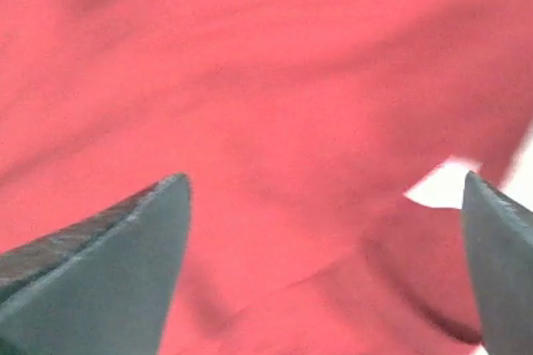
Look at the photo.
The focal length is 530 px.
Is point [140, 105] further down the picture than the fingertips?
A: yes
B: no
B: no
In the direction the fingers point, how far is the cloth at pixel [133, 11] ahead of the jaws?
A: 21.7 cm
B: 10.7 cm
B: 10.7 cm
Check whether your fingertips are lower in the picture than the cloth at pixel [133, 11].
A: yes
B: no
A: yes
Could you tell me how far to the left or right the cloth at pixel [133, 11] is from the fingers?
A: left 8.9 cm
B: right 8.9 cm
A: left 8.9 cm
